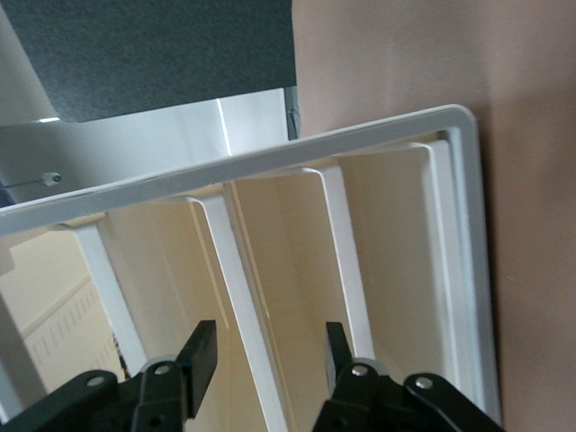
What depth does the camera see pixel (558,112) at? Answer: Approximately 15.6 cm
Depth-wise, how much farther is pixel (456,166) than pixel (195,354)? Answer: Approximately 7.1 cm
Which of pixel (349,299) or pixel (292,164) is the shorter distance from the camera? Answer: Pixel (292,164)
How much distance separates the camera from pixel (394,40)? Answer: Approximately 27.6 cm
Along the viewing direction, how far away is pixel (479,267)? Answer: Approximately 21.4 cm
Give the 3D distance separating pixel (195,354) and pixel (558,112). Answer: Approximately 18.6 cm
How far is pixel (394,40) to pixel (349,299)? Answer: Approximately 20.7 cm
